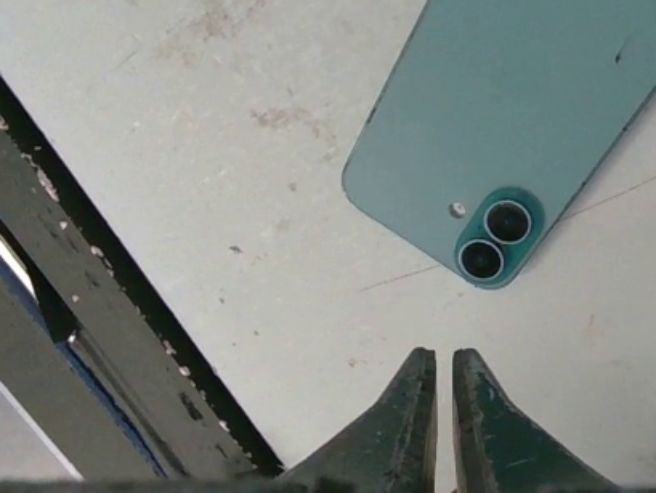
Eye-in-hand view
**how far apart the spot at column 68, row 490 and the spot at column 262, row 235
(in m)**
It's about 0.247 meters.

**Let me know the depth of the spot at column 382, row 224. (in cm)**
That's 25.1 centimeters.

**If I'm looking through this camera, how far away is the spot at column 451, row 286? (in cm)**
About 25.6 centimeters.

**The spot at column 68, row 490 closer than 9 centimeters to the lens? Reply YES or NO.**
YES.

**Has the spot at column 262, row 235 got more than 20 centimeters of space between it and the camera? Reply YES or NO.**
YES.

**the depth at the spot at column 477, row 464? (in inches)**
Roughly 3.2 inches from the viewpoint.

